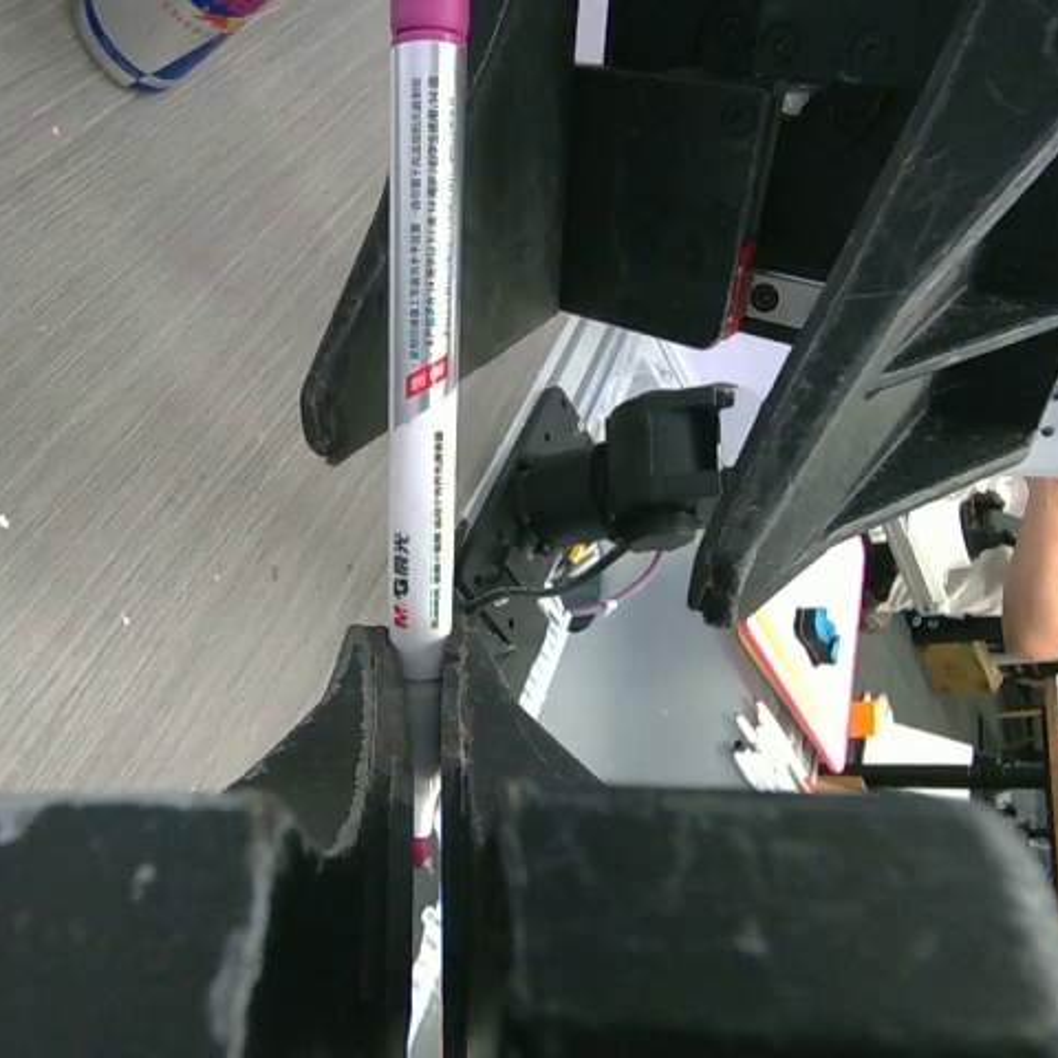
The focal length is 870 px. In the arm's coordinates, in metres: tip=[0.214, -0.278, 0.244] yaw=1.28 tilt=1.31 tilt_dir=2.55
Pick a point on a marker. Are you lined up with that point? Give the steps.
Marker: at (422, 397)
Going straight down, the gripper lands at: (421, 639)
Error right in the picture ~ -0.024 m
Error up in the picture ~ 0.029 m
Picture right, in the arm's axes = (cos(yaw), sin(yaw)) = (cos(1.28), sin(1.28)) = (0.287, 0.958)
Picture up, in the arm's axes = (-sin(yaw), cos(yaw)) = (-0.958, 0.287)
Move = error right * picture right + error up * picture up = -0.024 * (0.287, 0.958) + 0.029 * (-0.958, 0.287) = (-0.035, -0.015) m
New position = tip + move = (0.214, -0.278) + (-0.035, -0.015) = (0.179, -0.293) m
Distance to move = sqrt((-0.035)**2 + (-0.015)**2) = 0.038 m
Lined up (within 0.02 m)? 0.038 >= 0.02, so no
